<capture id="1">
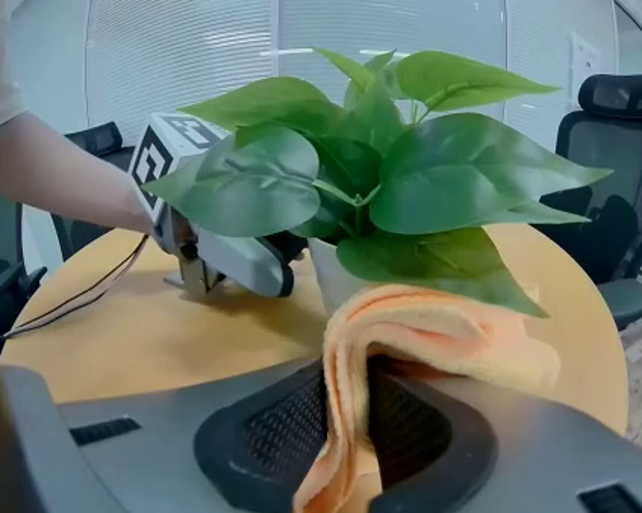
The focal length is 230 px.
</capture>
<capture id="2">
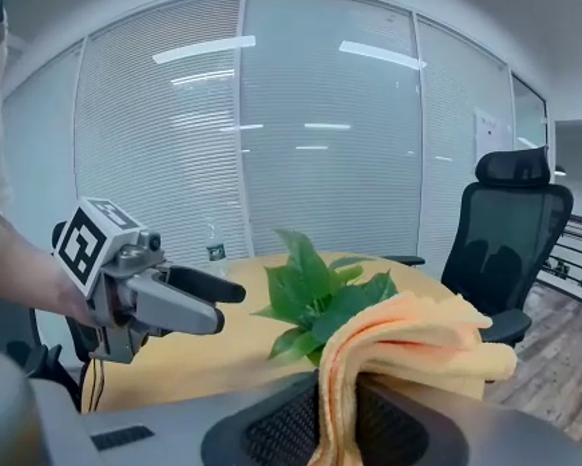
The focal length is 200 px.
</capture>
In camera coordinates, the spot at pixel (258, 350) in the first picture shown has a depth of 18.9 centimetres.
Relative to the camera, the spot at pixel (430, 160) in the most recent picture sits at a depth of 114.1 centimetres.
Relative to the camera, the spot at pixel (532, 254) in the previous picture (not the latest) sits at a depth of 29.5 centimetres.
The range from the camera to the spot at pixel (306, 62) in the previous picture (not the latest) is 77.4 centimetres.
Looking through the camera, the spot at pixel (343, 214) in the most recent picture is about 117.1 centimetres away.
